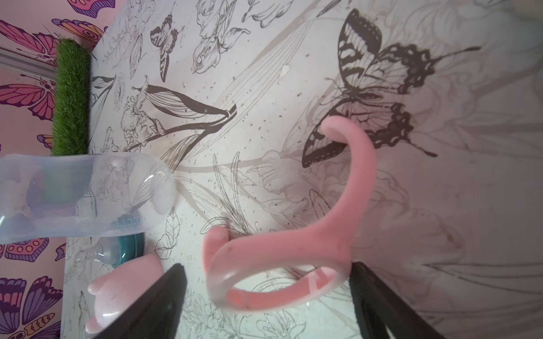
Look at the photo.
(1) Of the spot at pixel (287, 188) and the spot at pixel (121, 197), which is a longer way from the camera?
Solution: the spot at pixel (121, 197)
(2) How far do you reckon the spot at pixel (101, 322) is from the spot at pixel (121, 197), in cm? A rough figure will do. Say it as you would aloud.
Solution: thirteen centimetres
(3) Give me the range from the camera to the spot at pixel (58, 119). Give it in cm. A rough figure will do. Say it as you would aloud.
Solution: forty-two centimetres
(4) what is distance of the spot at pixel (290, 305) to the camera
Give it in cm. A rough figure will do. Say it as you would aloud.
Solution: eleven centimetres
